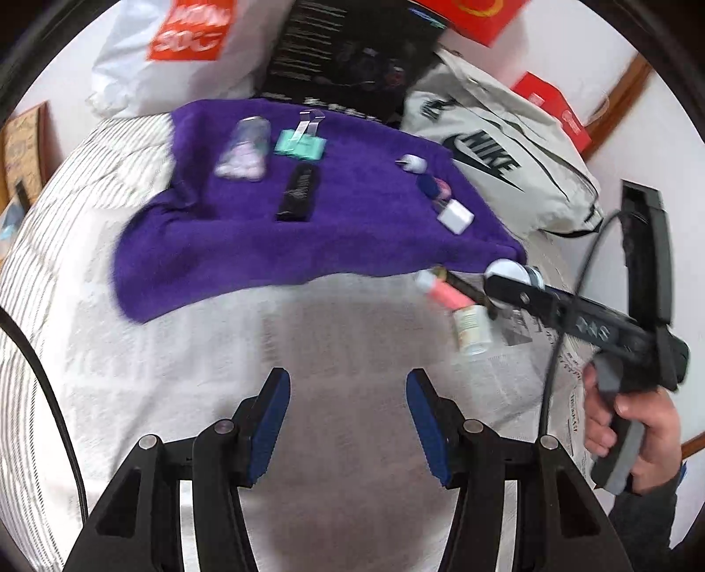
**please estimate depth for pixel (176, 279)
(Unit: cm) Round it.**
12 cm

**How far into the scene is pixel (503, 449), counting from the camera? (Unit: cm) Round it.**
7 cm

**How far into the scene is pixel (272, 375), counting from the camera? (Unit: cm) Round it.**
11 cm

